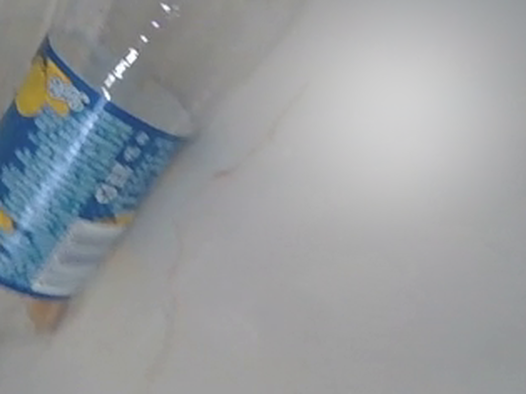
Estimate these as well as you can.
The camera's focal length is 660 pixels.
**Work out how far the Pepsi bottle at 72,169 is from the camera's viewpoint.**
205 millimeters

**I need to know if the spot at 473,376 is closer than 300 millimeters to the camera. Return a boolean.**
true

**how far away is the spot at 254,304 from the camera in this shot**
221 millimeters

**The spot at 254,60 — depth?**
236 millimeters

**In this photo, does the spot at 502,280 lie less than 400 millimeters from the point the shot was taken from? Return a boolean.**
true

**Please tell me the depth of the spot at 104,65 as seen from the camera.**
201 millimeters

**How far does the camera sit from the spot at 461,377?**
182 millimeters

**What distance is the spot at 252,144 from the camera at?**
231 millimeters

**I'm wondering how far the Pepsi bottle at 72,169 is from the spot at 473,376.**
134 millimeters

